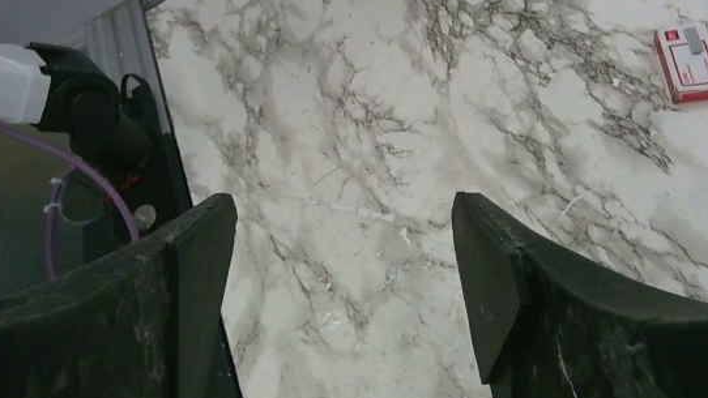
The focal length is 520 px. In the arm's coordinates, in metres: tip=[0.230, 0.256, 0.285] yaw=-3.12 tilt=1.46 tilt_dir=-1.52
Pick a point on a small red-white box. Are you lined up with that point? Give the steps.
Small red-white box: at (691, 63)
Going straight down, the gripper lands at: (469, 356)
Offset right in the image ≈ 0.205 m
Offset up in the image ≈ 0.200 m
Image right, in the arm's axes = (cos(yaw), sin(yaw)) = (cos(-3.12), sin(-3.12)) = (-1.000, -0.022)
Image up, in the arm's axes = (-sin(yaw), cos(yaw)) = (0.022, -1.000)
Move = offset right × image right + offset up × image up = 0.205 × (-1.000, -0.022) + 0.200 × (0.022, -1.000) = (-0.201, -0.205) m
New position = tip + move = (0.230, 0.256) + (-0.201, -0.205) = (0.029, 0.051) m
Distance to move = √((-0.201)² + (-0.205)²) = 0.287 m
Lined up (within 0.02 m)? 0.287 ≥ 0.02, so no
